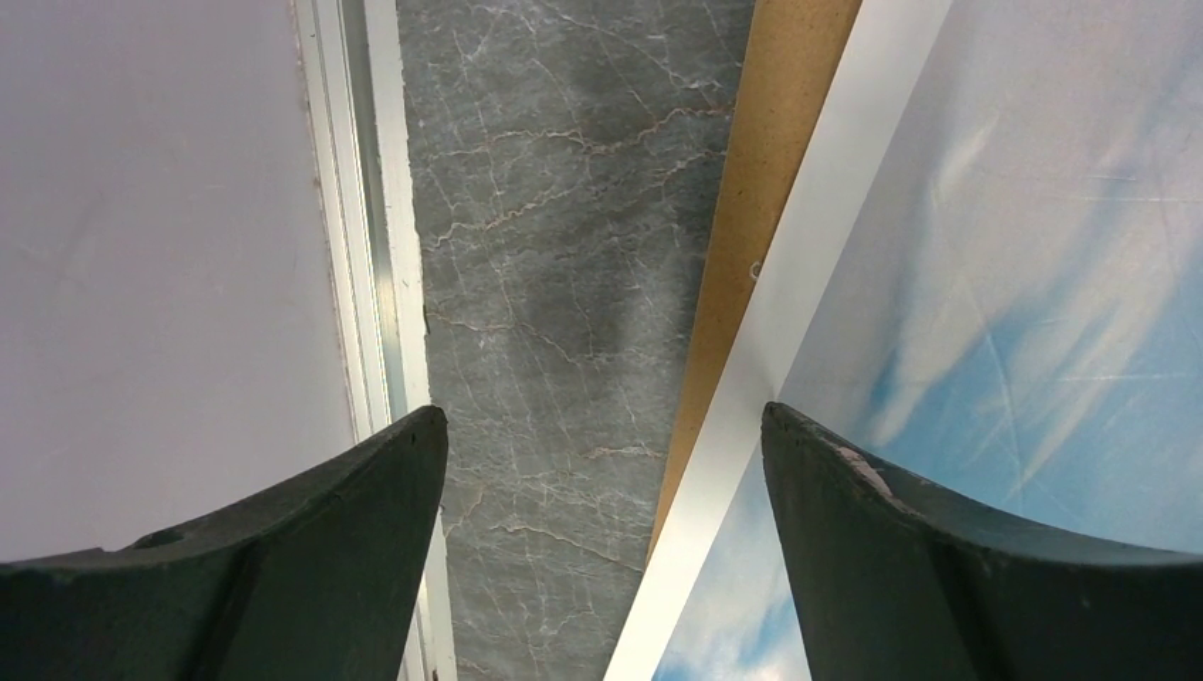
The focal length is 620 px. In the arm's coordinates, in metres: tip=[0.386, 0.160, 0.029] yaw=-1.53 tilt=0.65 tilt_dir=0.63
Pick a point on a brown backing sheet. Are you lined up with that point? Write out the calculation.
Brown backing sheet: pixel (766, 185)
Where the gripper would land, going straight down: (633, 385)
Offset right in the picture ≈ 0.032 m
Offset up in the picture ≈ 0.055 m
Picture right, in the arm's axes = (cos(yaw), sin(yaw)) = (cos(-1.53), sin(-1.53)) = (0.041, -0.999)
Picture up, in the arm's axes = (-sin(yaw), cos(yaw)) = (0.999, 0.041)
Move = offset right × picture right + offset up × picture up = 0.032 × (0.041, -0.999) + 0.055 × (0.999, 0.041) = (0.056, -0.030) m
Target = tip + move = (0.386, 0.160) + (0.056, -0.030) = (0.442, 0.130) m
Distance to move = √(0.056² + (-0.030)²) = 0.064 m
Lined up (within 0.02 m)? 0.064 ≥ 0.02, so no
